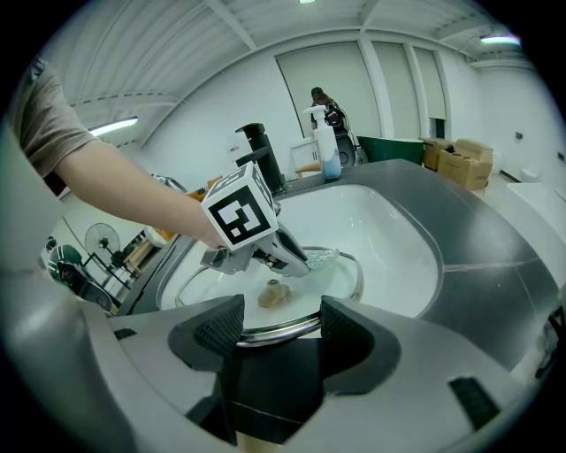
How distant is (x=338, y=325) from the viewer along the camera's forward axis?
0.255ft

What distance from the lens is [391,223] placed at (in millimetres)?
181

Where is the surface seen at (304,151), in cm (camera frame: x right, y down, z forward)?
(35.1, -132.9, 202.7)

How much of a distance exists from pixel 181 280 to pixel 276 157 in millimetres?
2751

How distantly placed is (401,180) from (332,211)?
171 mm

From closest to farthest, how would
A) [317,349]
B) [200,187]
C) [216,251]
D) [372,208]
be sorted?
[317,349]
[216,251]
[372,208]
[200,187]

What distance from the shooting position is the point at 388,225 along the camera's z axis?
186 millimetres

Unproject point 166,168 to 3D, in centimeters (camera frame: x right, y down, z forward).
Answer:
(-316.2, -169.3, 272.0)

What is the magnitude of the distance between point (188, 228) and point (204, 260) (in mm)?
60

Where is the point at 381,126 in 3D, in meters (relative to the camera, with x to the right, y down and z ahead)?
(1.919, -2.044, 1.860)

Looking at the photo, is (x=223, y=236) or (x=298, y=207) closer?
(x=223, y=236)

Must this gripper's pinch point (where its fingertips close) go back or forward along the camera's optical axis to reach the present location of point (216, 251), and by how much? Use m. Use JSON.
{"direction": "forward", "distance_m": 0.091}

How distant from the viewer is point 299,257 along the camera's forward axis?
216 millimetres

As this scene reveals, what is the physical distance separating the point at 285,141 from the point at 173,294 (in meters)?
2.801

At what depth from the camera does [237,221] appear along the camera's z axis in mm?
136

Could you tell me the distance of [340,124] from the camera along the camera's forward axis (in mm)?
1361

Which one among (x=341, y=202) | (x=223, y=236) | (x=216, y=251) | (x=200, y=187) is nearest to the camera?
(x=223, y=236)

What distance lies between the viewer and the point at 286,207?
0.341 m

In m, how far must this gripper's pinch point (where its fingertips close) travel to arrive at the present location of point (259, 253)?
0.087

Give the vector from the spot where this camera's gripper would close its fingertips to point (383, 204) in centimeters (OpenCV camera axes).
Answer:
(18.6, -10.0, 9.8)

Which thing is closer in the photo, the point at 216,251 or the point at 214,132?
the point at 216,251

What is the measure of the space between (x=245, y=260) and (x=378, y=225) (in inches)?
9.13

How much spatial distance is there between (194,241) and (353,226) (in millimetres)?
407

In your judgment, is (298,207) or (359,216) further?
(298,207)

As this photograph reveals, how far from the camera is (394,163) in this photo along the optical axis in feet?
0.959

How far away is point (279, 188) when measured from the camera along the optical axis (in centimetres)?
35.0

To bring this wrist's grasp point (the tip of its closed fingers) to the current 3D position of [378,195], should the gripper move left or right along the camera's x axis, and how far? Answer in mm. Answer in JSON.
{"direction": "right", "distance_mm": 188}
